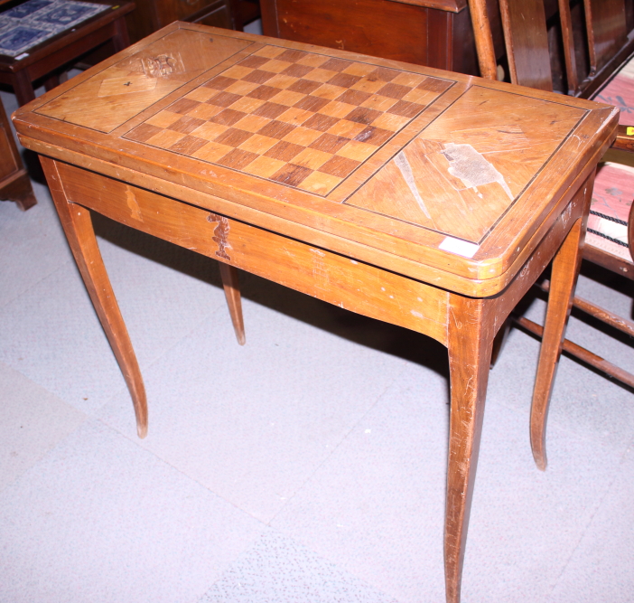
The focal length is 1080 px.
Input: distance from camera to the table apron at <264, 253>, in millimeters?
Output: 1397mm.
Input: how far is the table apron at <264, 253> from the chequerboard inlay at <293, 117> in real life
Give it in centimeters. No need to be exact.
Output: That's roughly 21cm.
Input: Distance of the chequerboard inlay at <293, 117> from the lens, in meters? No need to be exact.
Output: About 1.47m.
